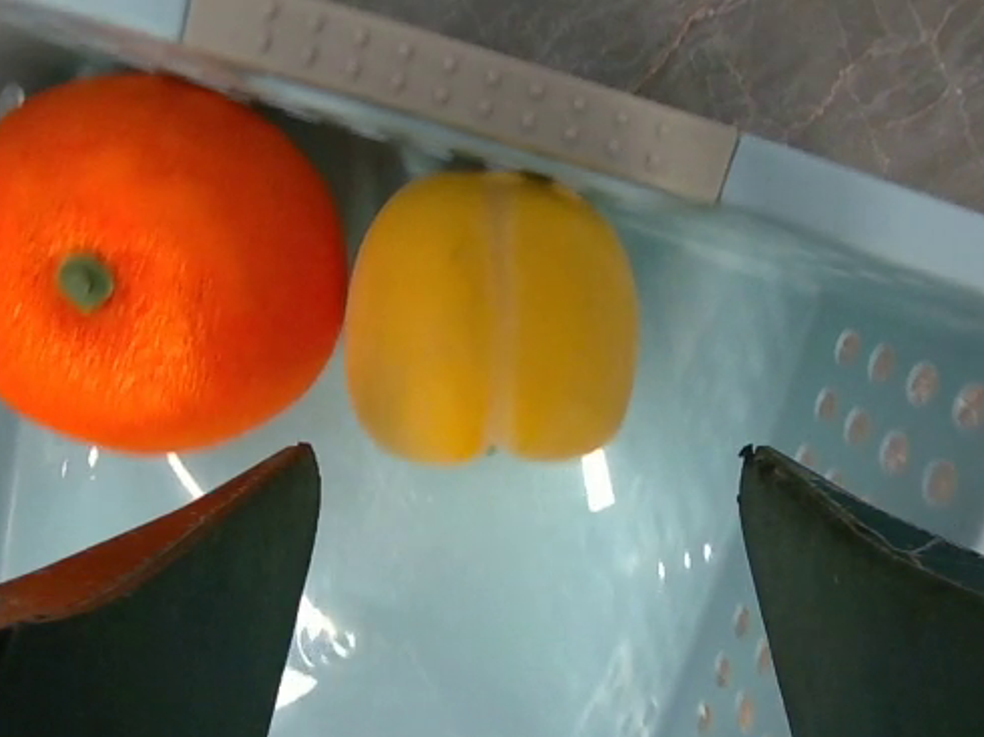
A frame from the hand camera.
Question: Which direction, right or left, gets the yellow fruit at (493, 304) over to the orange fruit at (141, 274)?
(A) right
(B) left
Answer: (B) left

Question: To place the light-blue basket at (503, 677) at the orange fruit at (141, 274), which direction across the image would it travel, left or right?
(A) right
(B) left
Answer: (B) left

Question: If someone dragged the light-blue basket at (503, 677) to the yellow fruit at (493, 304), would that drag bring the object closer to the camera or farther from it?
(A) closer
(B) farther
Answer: (A) closer

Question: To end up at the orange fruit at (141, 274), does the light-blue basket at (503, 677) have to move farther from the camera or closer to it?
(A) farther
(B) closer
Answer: (B) closer

